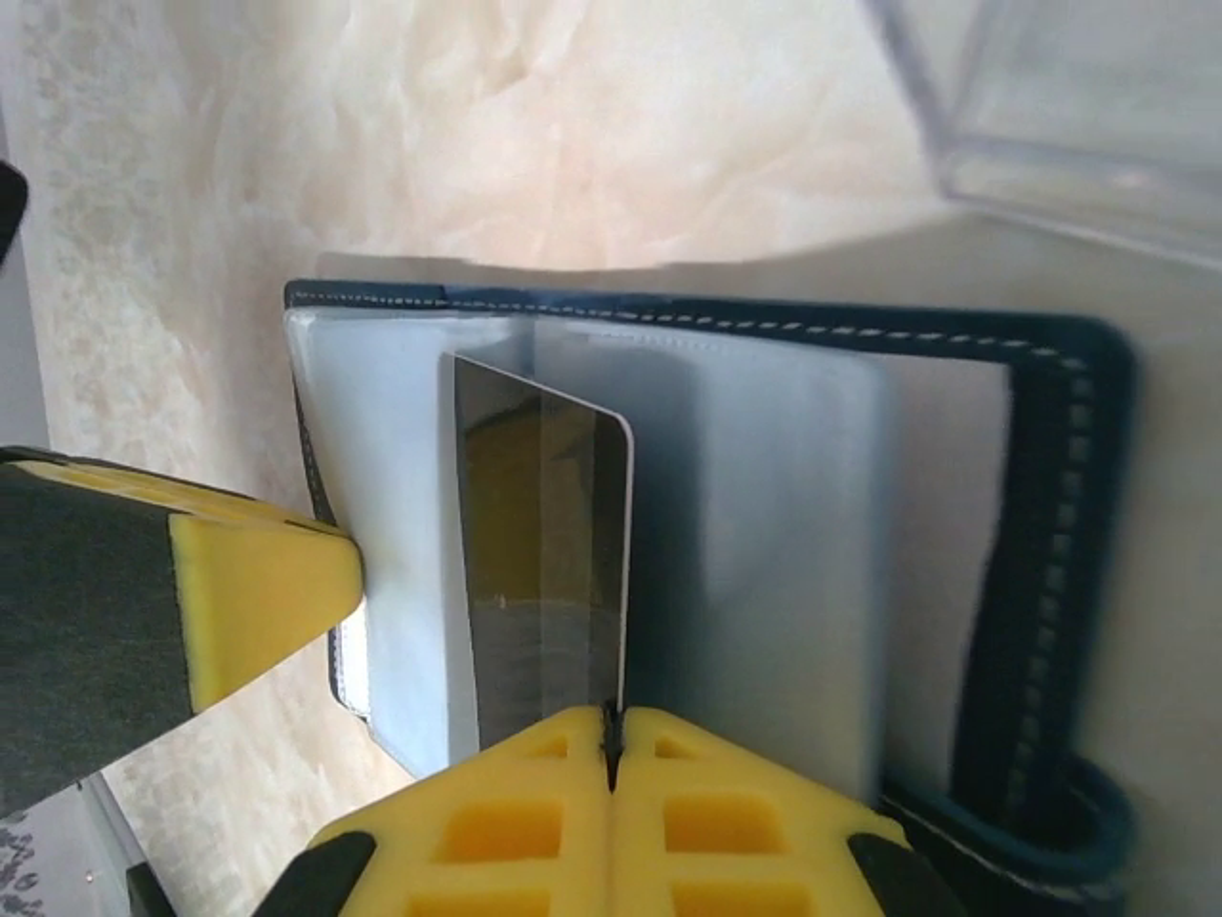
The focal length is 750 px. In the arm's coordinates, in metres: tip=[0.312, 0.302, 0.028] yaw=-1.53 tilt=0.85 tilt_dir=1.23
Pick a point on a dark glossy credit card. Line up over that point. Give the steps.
Dark glossy credit card: at (539, 575)
Where the gripper would land: (671, 722)
Offset right in the picture ~ -0.020 m
Offset up in the picture ~ 0.017 m
Picture right, in the arm's axes = (cos(yaw), sin(yaw)) = (cos(-1.53), sin(-1.53)) = (0.041, -0.999)
Picture up, in the arm's axes = (-sin(yaw), cos(yaw)) = (0.999, 0.041)
Move = offset right * picture right + offset up * picture up = -0.020 * (0.041, -0.999) + 0.017 * (0.999, 0.041) = (0.016, 0.021) m
Target = tip + move = (0.312, 0.302) + (0.016, 0.021) = (0.328, 0.323) m
Distance to move = sqrt(0.016**2 + 0.021**2) = 0.026 m
Lined up before the move (within 0.02 m)? 0.026 >= 0.02, so no
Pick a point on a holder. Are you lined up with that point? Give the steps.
Holder: at (1032, 518)
Where the gripper would land: (671, 722)
Offset right in the picture ~ 0.039 m
Offset up in the picture ~ 0.033 m
Picture right, in the arm's axes = (cos(yaw), sin(yaw)) = (cos(-1.53), sin(-1.53)) = (0.041, -0.999)
Picture up, in the arm's axes = (-sin(yaw), cos(yaw)) = (0.999, 0.041)
Move = offset right * picture right + offset up * picture up = 0.039 * (0.041, -0.999) + 0.033 * (0.999, 0.041) = (0.035, -0.038) m
Target = tip + move = (0.312, 0.302) + (0.035, -0.038) = (0.347, 0.264) m
Distance to move = sqrt(0.035**2 + (-0.038)**2) = 0.052 m
Lined up (within 0.02 m)? 0.052 >= 0.02, so no
